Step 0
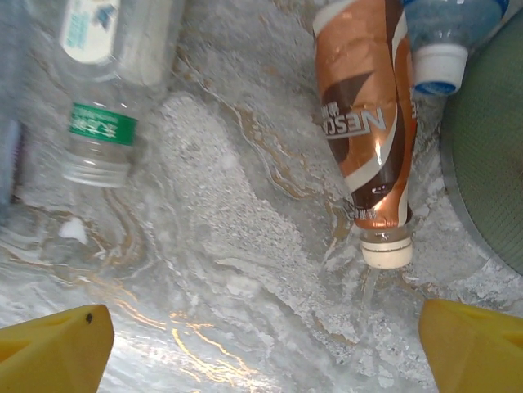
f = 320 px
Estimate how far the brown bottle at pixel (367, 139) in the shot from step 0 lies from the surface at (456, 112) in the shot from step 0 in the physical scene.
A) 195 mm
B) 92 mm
B

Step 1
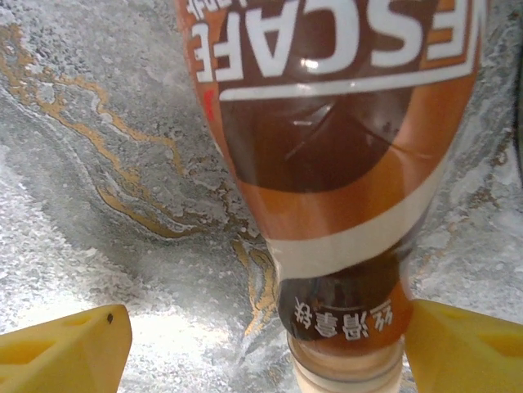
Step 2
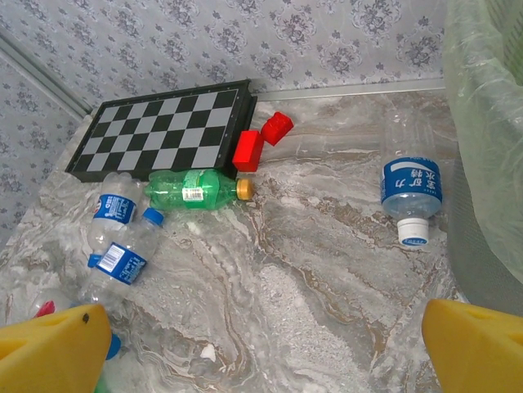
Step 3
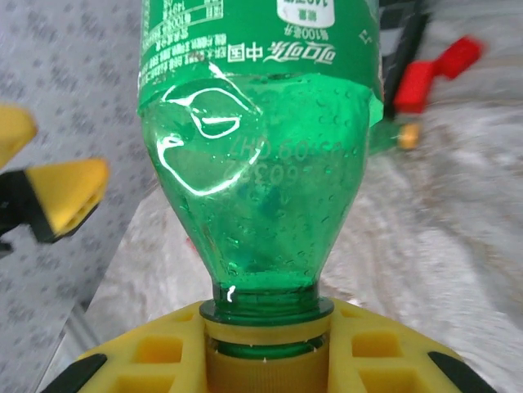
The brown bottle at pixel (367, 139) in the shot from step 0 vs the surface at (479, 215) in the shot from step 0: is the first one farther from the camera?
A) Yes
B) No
B

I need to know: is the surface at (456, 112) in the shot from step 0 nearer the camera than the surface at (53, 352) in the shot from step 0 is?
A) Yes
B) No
B

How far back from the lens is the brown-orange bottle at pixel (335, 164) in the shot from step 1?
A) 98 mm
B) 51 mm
B

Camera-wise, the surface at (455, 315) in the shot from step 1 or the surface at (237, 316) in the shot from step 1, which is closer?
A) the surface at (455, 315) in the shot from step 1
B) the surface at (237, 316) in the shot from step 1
A

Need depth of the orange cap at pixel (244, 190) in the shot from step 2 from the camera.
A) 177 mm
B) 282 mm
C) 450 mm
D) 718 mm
C

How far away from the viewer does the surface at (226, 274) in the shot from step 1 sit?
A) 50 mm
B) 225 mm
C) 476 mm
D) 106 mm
D

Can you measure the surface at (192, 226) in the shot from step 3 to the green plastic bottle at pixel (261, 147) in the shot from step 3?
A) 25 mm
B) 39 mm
A

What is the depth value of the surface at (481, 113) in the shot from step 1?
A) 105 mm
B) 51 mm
A

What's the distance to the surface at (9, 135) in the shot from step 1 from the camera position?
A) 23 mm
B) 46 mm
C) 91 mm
C

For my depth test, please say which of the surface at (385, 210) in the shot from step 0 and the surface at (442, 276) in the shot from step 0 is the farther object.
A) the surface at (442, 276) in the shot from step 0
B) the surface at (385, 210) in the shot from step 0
A

